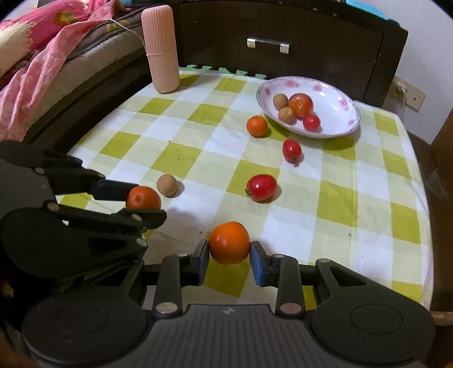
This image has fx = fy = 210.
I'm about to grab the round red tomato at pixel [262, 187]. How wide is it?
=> 3.6 cm.
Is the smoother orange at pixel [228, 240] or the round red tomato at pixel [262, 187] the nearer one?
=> The smoother orange.
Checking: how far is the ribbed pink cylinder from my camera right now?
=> 26.2 cm.
